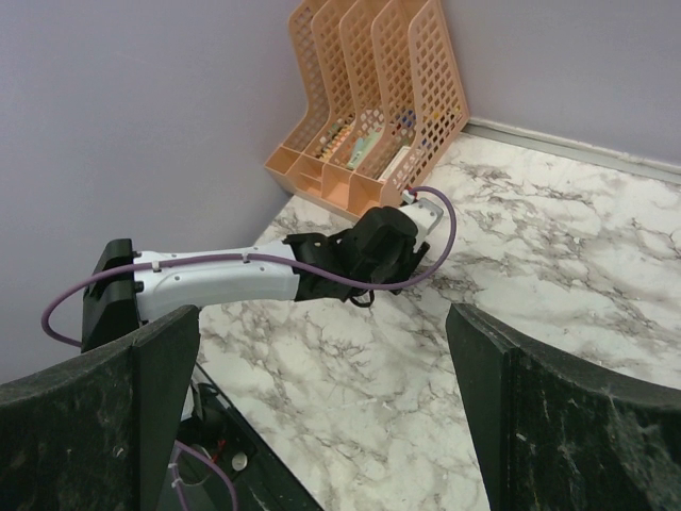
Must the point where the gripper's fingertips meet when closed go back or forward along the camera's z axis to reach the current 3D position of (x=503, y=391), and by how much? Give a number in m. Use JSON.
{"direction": "back", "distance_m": 0.050}

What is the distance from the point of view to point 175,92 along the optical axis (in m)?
0.767

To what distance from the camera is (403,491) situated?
1.915 ft

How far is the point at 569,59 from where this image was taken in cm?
61.5

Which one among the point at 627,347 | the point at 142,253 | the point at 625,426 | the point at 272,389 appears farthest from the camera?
the point at 272,389

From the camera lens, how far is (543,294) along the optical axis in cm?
63.2

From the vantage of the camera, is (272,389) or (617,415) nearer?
(617,415)

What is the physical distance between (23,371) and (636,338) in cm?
102.2

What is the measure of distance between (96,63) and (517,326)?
2.568 ft

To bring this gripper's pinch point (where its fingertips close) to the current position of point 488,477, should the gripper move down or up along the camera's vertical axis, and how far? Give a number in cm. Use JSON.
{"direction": "down", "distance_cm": 4.1}

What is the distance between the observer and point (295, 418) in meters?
0.712

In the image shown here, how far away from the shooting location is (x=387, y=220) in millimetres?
500

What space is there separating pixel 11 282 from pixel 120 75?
40.0cm

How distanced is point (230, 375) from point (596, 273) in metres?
0.662

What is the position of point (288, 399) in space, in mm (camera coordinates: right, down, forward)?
(-94, 250, 735)

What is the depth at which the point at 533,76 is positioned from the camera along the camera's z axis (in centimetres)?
68.4

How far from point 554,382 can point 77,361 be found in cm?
10.1

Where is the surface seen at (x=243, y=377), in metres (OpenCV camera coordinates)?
(-0.190, 0.230, 0.802)

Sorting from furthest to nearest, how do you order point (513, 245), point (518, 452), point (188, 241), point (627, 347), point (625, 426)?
point (188, 241) > point (513, 245) > point (627, 347) > point (518, 452) > point (625, 426)

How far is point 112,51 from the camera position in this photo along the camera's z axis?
67.7 centimetres

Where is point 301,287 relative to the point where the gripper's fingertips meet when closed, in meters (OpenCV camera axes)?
(-0.042, 0.019, 0.358)

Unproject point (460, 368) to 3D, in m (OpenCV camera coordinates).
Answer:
(0.038, 0.036, 0.134)

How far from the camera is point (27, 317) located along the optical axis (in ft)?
2.445

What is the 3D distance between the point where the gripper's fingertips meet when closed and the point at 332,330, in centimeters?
62.7

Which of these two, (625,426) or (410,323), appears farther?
(410,323)

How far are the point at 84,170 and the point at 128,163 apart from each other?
0.239 feet
